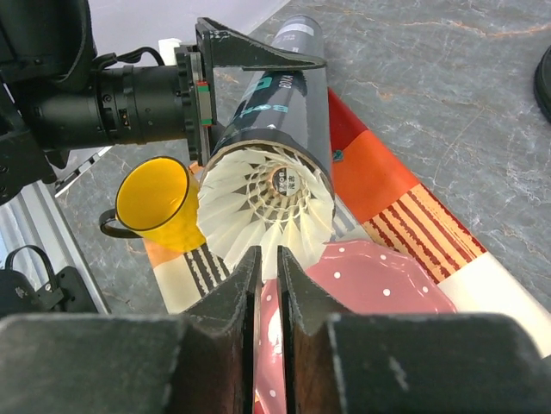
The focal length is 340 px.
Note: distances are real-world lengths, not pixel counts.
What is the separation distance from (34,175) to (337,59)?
0.410 meters

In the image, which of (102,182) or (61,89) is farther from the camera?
(102,182)

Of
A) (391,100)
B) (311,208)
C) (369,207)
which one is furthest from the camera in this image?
(391,100)

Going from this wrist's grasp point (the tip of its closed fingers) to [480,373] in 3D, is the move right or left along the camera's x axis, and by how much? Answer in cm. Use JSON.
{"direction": "right", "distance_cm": 2.1}

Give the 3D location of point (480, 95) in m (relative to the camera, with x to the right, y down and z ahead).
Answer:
(0.247, -0.134, 0.398)

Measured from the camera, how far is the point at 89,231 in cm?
46.8

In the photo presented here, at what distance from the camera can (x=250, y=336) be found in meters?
0.099

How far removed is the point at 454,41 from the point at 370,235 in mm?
294

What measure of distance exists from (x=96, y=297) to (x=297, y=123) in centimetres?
36.7

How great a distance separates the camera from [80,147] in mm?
251

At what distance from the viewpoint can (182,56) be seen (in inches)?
8.65

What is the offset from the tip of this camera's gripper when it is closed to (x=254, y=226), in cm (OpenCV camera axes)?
(-0.9, -1.1, 3.6)

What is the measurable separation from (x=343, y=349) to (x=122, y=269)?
44.2 cm

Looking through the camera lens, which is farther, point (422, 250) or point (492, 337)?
point (422, 250)

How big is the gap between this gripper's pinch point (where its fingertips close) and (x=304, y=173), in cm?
4.0

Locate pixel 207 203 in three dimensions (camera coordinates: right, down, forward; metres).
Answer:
(-0.034, -0.002, 0.172)

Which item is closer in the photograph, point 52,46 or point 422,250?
point 52,46

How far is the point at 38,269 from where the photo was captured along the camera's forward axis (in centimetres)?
45.6

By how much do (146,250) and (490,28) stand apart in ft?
1.728

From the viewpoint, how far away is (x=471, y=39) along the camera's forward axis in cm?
43.6

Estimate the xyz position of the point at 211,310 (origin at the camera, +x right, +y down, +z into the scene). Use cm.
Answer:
(-1.5, 2.5, 8.1)

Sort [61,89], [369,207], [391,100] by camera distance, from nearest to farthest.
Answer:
[61,89] → [369,207] → [391,100]

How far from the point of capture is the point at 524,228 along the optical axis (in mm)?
326

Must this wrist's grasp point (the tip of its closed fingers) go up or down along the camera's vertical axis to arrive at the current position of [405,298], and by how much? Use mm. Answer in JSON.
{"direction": "down", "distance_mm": 65}

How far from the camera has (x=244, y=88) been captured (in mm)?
504

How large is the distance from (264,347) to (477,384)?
32.5cm

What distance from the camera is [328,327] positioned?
0.041 meters
